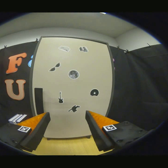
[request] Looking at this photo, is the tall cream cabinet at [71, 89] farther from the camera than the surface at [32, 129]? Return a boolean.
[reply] True
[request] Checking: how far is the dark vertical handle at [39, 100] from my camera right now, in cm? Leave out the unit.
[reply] 31.2
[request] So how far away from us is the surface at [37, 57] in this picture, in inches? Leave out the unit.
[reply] 12.3
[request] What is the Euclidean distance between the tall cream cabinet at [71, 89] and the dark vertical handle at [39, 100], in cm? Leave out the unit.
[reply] 17.4
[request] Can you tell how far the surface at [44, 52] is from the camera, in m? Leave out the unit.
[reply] 0.322
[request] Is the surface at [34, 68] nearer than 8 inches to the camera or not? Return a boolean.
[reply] False
